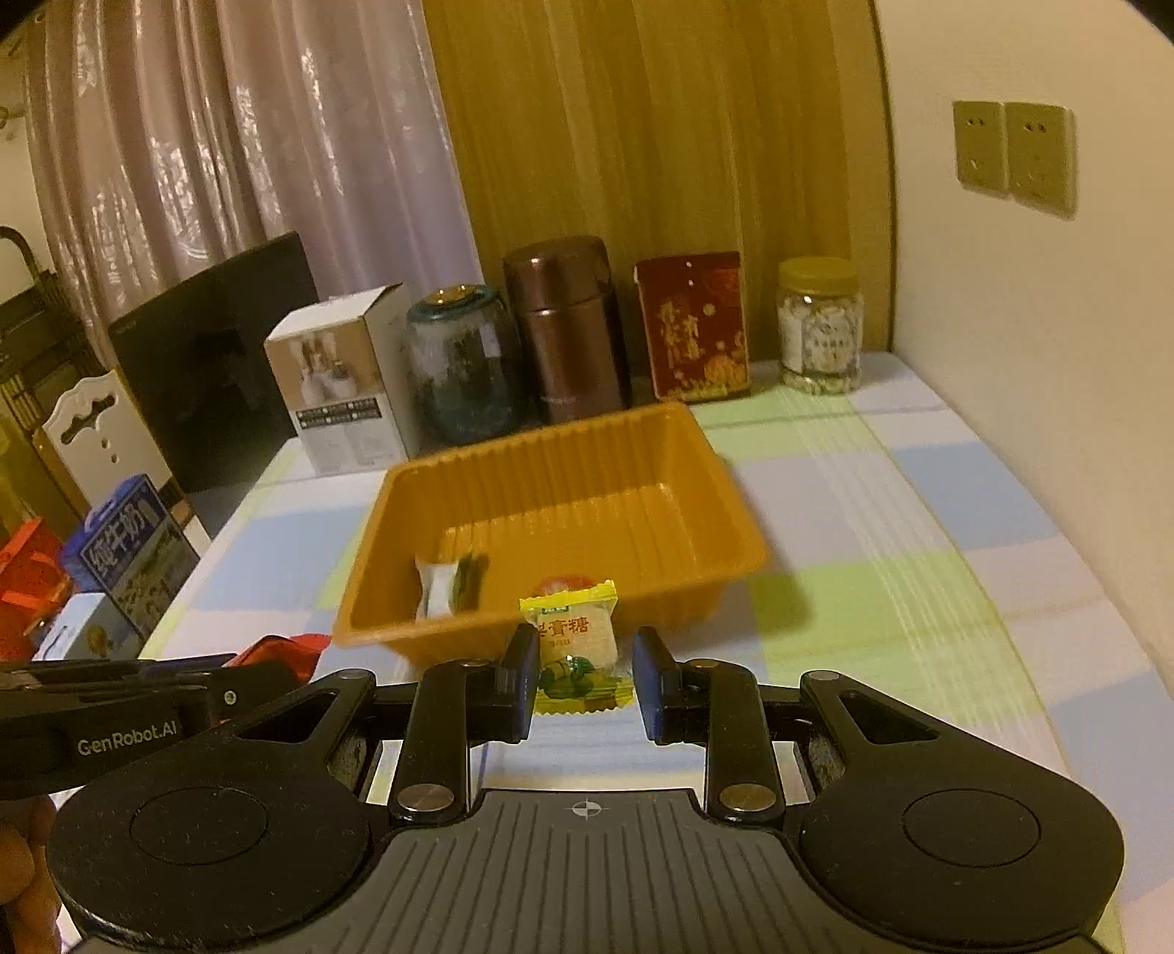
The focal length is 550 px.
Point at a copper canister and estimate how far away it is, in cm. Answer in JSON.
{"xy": [560, 286], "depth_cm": 51.6}
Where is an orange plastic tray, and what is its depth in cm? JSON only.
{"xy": [629, 498], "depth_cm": 48.6}
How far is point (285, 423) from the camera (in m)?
0.80
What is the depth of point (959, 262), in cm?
43.4
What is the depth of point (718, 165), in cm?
51.7
